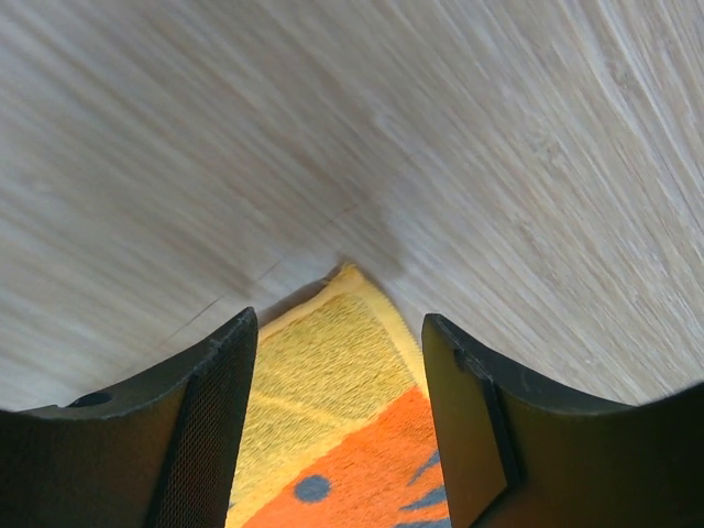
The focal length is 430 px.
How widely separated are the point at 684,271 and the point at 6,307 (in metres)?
0.273

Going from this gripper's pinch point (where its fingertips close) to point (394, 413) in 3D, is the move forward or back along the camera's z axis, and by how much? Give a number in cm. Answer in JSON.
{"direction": "forward", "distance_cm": 5.0}

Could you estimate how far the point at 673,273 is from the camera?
0.196 m

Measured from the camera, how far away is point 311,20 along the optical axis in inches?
4.81

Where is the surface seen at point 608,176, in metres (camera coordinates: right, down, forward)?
(0.099, -0.035, 0.165)

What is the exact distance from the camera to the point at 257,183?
0.140 m

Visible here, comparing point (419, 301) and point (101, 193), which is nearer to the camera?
point (101, 193)

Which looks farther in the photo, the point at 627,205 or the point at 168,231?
the point at 627,205

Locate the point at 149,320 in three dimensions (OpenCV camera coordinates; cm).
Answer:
(-7.3, 1.9, 15.3)

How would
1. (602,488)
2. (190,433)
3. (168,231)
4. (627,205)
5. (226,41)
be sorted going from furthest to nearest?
1. (627,205)
2. (168,231)
3. (226,41)
4. (190,433)
5. (602,488)

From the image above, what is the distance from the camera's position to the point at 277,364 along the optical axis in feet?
0.569

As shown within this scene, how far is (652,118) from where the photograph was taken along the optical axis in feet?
0.518

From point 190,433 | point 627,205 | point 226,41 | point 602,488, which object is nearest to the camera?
point 602,488

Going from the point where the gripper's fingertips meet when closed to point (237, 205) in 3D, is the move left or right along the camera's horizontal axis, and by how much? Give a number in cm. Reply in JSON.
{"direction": "left", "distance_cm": 3.5}

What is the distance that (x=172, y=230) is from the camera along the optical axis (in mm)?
141

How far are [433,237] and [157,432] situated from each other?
118mm

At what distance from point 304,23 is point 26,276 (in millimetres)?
118

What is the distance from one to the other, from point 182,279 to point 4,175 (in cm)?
5.8

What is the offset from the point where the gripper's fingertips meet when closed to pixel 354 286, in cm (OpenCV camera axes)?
(0.4, -1.1, 1.5)

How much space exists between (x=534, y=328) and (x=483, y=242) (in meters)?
0.055

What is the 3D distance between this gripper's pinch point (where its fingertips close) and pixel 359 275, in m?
0.021

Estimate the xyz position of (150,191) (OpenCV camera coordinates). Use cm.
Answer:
(-6.3, -2.3, 13.4)

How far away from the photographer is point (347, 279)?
162 mm

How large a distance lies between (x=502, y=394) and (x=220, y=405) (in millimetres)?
65

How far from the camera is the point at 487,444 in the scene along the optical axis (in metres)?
0.082

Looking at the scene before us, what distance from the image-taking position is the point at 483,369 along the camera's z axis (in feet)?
0.301

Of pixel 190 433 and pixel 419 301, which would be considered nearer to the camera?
pixel 190 433
